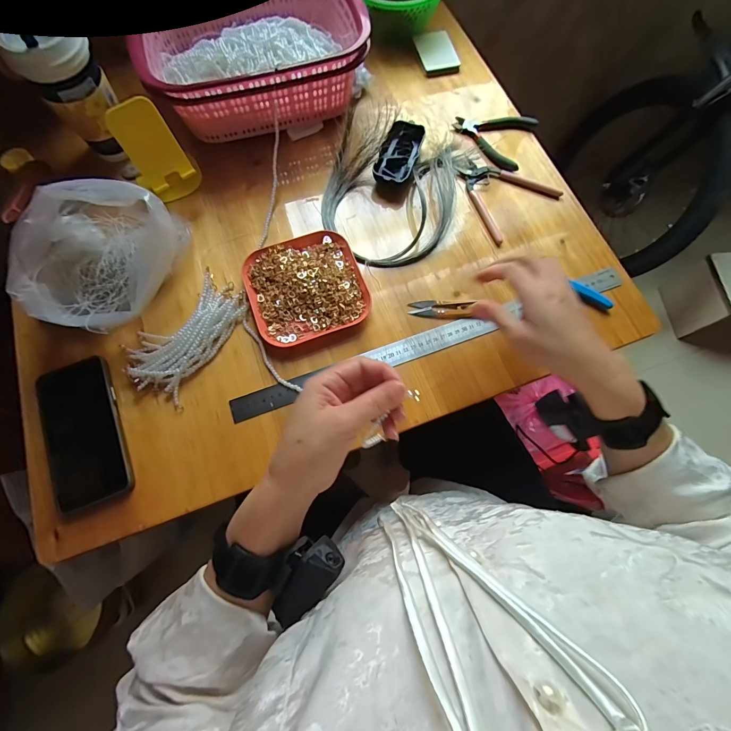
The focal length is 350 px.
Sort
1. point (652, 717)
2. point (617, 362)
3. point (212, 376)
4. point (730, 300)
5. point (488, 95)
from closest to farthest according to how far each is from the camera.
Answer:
point (652, 717), point (617, 362), point (212, 376), point (488, 95), point (730, 300)

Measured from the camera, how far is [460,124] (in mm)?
552

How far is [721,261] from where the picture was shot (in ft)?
3.466

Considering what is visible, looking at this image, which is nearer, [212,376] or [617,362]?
[617,362]

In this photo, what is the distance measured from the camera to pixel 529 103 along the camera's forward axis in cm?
108.5

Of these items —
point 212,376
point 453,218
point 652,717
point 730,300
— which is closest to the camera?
point 652,717

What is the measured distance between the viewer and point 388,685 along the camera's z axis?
0.168 meters

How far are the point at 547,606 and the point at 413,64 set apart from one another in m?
0.754

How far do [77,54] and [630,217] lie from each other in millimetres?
1287

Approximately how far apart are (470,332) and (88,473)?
1.855 feet

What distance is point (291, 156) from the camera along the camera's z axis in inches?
20.94

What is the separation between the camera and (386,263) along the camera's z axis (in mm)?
471

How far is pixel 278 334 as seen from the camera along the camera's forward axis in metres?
0.436

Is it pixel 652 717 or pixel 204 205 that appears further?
pixel 204 205

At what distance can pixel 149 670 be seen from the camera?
0.817 feet

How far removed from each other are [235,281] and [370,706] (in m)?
0.432

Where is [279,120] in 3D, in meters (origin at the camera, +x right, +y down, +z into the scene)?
(-0.124, -0.354, 0.511)

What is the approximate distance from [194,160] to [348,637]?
1.983 ft

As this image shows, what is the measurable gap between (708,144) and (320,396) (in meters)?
1.241

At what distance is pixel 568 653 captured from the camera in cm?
16.1

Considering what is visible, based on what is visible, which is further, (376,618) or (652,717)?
(376,618)

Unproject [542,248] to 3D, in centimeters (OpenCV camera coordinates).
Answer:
(24.1, -15.9, 48.1)

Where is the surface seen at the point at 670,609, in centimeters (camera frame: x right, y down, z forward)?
(15.0, 12.0, 17.3)
